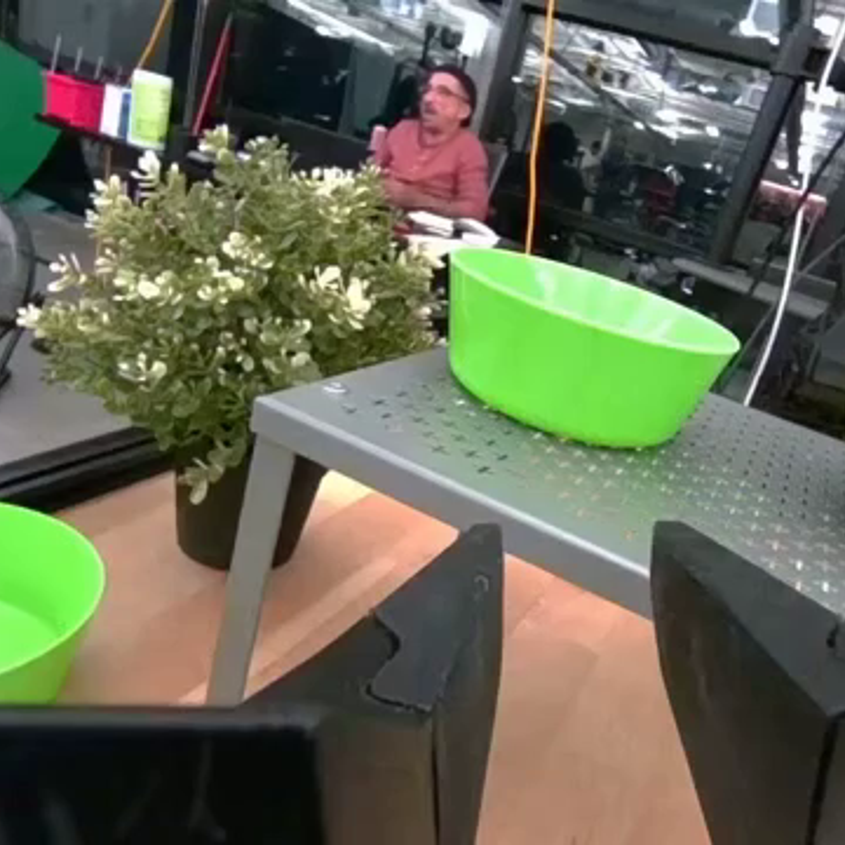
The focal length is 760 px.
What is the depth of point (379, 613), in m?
0.077
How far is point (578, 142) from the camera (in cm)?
291.3
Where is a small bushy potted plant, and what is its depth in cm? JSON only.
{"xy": [249, 292], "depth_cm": 31.4}
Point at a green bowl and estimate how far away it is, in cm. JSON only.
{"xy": [578, 353], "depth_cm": 26.0}
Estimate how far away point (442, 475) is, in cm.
22.1
